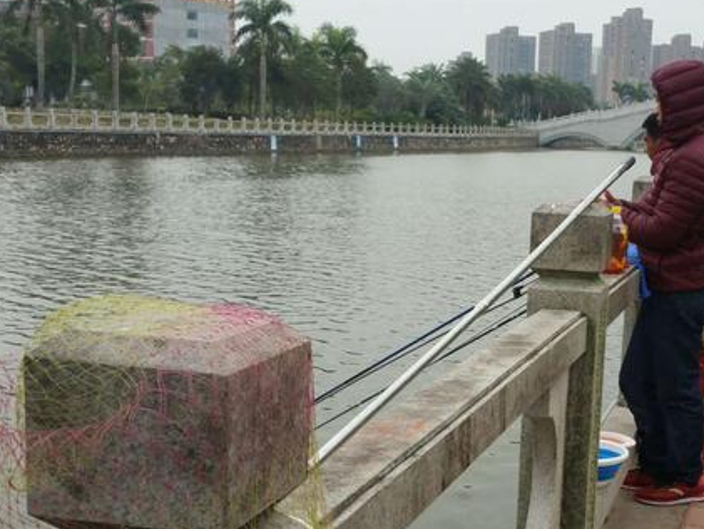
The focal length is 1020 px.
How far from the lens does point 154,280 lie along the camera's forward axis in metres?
14.6

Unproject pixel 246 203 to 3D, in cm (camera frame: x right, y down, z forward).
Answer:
(-257, -153, 2620)

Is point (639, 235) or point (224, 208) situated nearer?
point (639, 235)

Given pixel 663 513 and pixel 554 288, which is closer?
pixel 554 288

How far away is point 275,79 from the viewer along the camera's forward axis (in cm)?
7067

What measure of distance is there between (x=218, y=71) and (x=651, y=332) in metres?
69.4

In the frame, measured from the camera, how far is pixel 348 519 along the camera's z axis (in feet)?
5.50

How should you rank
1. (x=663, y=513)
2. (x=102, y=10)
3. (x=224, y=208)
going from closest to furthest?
1. (x=663, y=513)
2. (x=224, y=208)
3. (x=102, y=10)

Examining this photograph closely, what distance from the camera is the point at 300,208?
2542 centimetres

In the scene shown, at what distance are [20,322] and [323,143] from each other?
50748 millimetres

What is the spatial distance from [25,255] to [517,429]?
1060cm

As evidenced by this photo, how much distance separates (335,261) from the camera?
1641 cm

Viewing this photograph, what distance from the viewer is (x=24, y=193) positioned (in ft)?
86.6

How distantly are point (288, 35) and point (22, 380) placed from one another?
66.4m

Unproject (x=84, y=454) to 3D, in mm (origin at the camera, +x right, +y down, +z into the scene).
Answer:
(-327, 235, 1335)

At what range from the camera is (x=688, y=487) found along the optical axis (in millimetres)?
4328

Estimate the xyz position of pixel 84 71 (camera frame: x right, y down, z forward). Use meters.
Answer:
(-17.51, -12.84, 71.31)

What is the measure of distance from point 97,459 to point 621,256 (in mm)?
2822

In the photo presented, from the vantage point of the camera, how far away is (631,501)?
4367 millimetres

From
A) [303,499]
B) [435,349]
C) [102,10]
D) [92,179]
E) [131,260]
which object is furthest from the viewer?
[102,10]

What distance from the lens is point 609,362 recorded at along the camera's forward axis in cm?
932

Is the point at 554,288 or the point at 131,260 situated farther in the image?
the point at 131,260

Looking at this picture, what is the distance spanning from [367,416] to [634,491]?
2735mm
